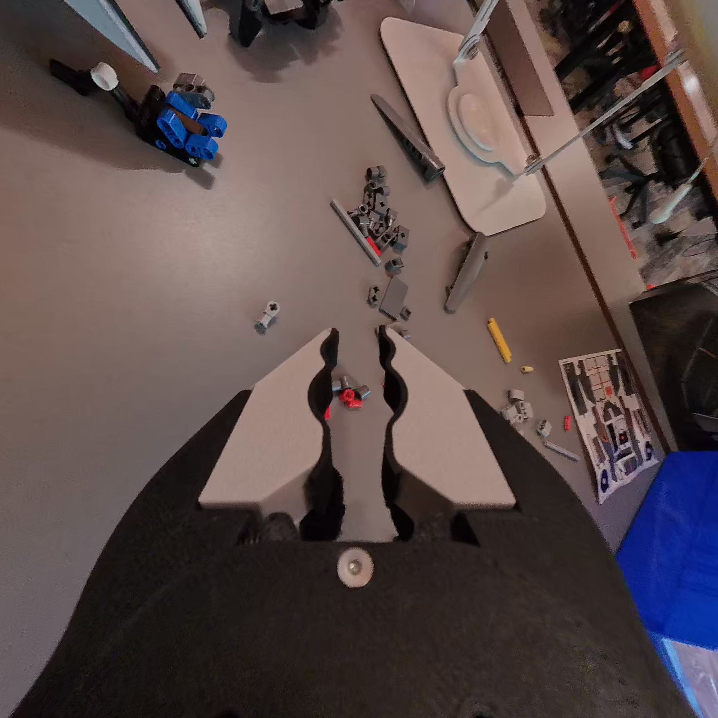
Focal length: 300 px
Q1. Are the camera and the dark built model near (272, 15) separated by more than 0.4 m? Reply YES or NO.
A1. NO

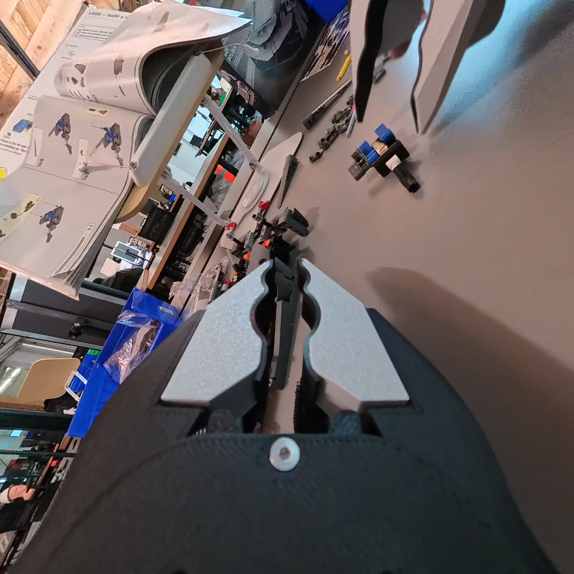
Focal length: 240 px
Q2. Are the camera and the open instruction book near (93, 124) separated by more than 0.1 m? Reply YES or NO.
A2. YES

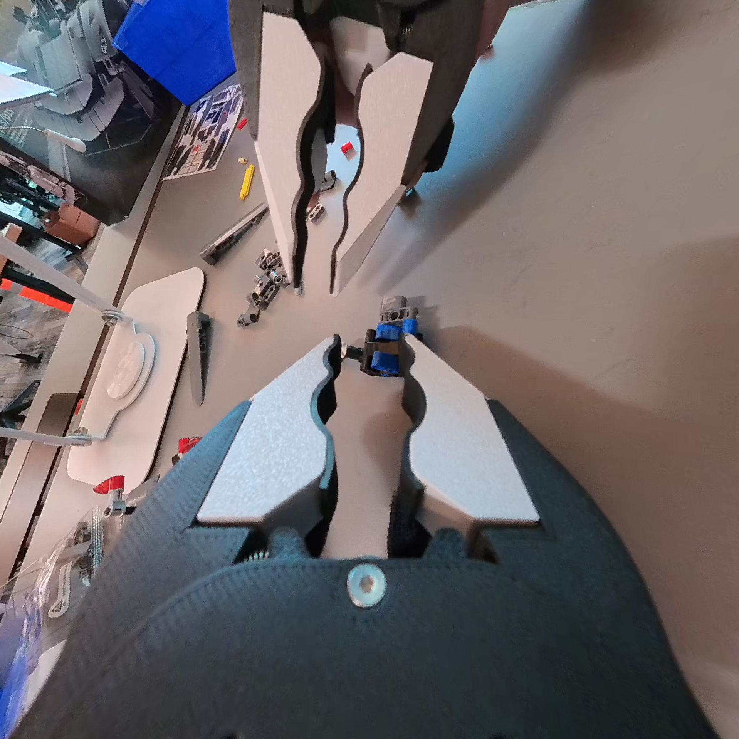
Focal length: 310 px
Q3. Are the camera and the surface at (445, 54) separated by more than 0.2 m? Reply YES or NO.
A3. NO

